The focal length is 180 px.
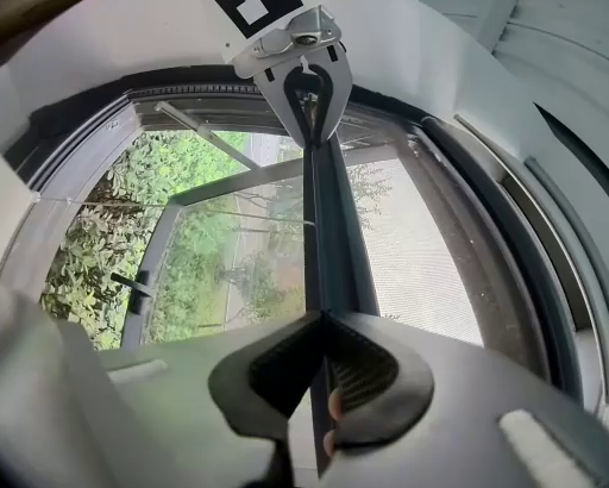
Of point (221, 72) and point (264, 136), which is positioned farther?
point (264, 136)

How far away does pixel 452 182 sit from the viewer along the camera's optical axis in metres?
0.270

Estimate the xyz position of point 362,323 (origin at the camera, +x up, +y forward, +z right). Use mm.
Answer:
(-45, 96, 31)

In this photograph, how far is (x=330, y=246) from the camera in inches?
5.37

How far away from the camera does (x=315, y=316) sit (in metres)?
0.111

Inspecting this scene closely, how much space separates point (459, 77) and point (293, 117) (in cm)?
48.0

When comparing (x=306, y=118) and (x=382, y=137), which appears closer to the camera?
(x=306, y=118)

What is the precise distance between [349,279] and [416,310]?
0.230m

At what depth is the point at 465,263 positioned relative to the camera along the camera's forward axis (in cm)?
24.9

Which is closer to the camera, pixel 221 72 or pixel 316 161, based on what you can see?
pixel 316 161

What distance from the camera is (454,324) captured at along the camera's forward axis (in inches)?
9.25

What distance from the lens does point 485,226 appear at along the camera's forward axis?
0.681 feet

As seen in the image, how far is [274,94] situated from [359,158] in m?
0.351

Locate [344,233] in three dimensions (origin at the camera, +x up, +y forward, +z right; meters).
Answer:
(0.008, 0.138, 0.031)

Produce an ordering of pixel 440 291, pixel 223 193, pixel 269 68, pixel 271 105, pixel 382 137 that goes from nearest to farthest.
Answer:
pixel 269 68, pixel 271 105, pixel 440 291, pixel 382 137, pixel 223 193

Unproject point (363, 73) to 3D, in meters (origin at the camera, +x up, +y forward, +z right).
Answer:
(0.369, 0.280, 0.120)

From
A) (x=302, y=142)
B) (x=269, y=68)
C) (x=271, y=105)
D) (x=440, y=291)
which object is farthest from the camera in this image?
(x=440, y=291)

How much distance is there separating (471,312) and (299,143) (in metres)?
0.377

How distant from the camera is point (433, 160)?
1.031 ft

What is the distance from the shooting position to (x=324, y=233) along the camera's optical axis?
141mm

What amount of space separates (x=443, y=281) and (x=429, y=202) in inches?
6.76

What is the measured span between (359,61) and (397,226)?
1.209 feet

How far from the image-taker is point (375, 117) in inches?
13.58
